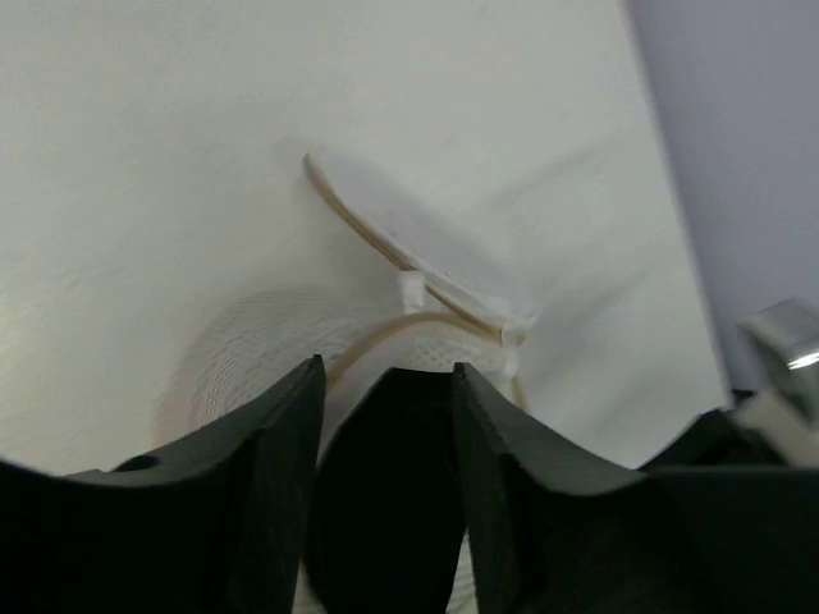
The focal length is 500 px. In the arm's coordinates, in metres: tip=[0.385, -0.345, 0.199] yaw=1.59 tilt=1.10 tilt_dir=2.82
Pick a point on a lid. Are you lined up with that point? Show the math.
Lid: at (381, 211)
Going straight down, the gripper lands at: (233, 368)
Gap right in the image ≈ 0.098 m
Gap up in the image ≈ 0.115 m
Image right, in the arm's axes = (cos(yaw), sin(yaw)) = (cos(1.59), sin(1.59)) = (-0.019, 1.000)
Image up, in the arm's axes = (-sin(yaw), cos(yaw)) = (-1.000, -0.019)
Move = gap right × image right + gap up × image up = 0.098 × (-0.019, 1.000) + 0.115 × (-1.000, -0.019) = (-0.117, 0.096) m
Goal = tip + move = (0.385, -0.345) + (-0.117, 0.096) = (0.268, -0.249) m
Length of the move = √((-0.117)² + 0.096²) = 0.151 m
Lined up (within 0.02 m)? 0.151 ≥ 0.02, so no
